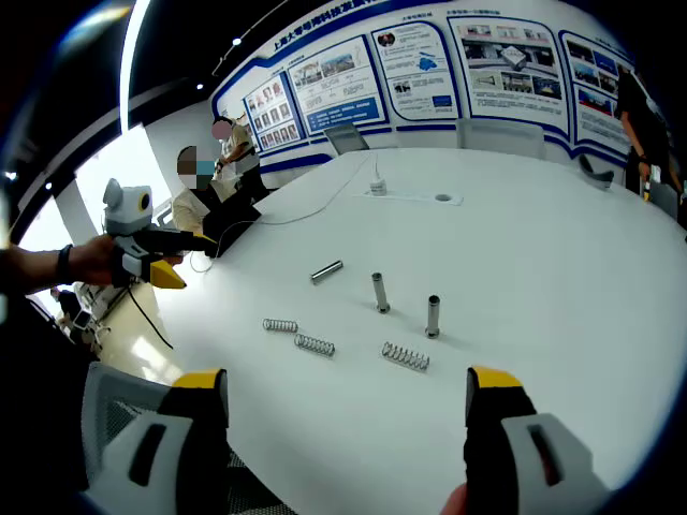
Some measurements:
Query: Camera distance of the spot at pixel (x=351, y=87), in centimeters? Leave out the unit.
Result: 183.9
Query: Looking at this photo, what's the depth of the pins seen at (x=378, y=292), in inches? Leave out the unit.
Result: 10.1
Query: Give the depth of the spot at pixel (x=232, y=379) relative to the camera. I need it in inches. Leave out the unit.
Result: 9.5
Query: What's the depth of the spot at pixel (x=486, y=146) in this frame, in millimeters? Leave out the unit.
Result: 761
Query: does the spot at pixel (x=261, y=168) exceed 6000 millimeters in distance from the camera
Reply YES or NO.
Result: NO
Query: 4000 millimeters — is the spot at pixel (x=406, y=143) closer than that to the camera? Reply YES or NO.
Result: YES
